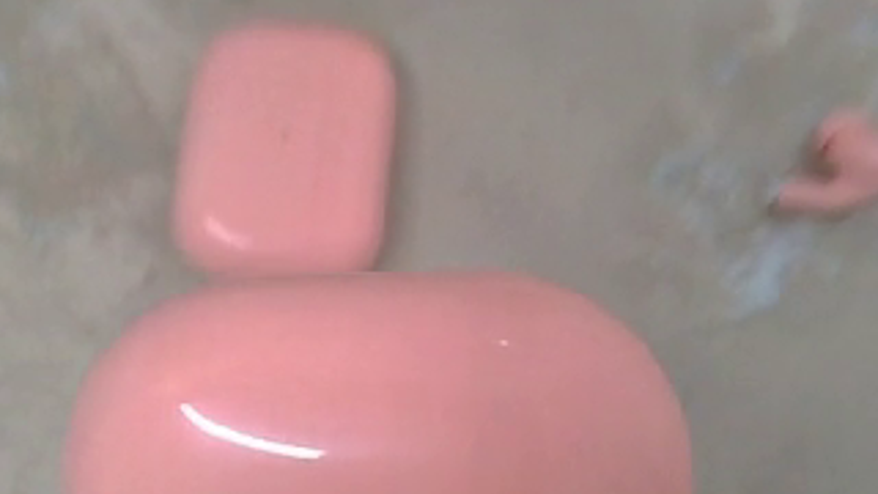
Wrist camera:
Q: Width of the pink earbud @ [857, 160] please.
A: approx. 19 millimetres
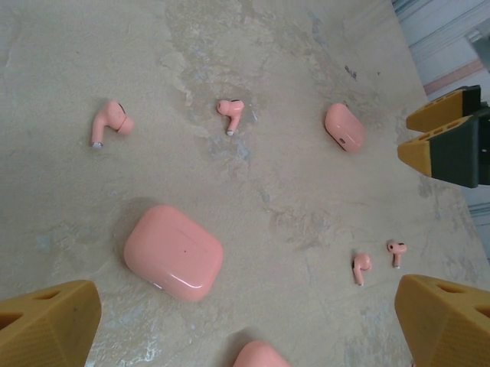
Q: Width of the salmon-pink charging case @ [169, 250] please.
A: approx. 58 millimetres
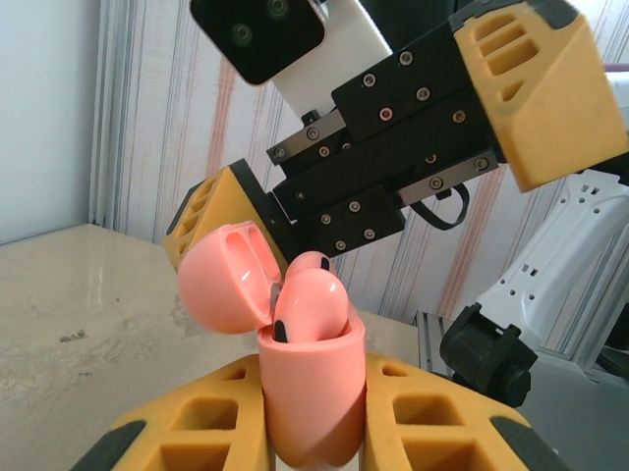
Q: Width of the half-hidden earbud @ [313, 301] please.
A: approx. 14 millimetres
